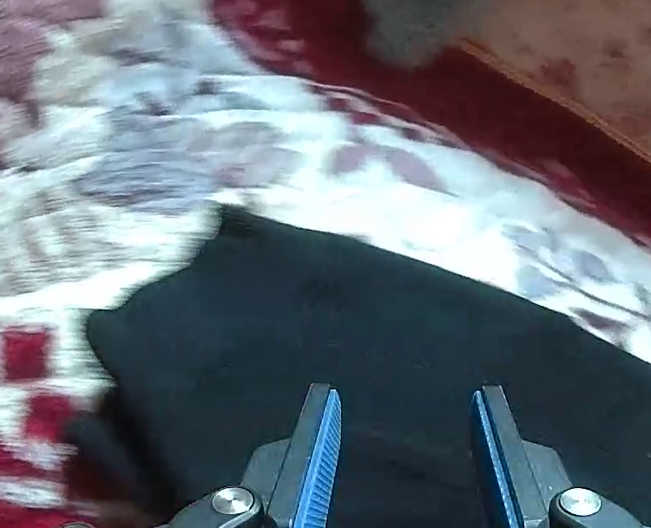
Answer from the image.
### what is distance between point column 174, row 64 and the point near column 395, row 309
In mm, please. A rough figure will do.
269 mm

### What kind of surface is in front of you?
It is a soft, white fabric with a floral pattern and red parts, like a bedspread or blanket.

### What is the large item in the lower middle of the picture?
A piece of black cloth

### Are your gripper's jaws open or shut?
The jaws are open, with a gap between them.

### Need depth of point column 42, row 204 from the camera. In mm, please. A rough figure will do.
257 mm

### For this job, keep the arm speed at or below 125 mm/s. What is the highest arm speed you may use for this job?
The highest arm speed allowed is 125 mm/s.

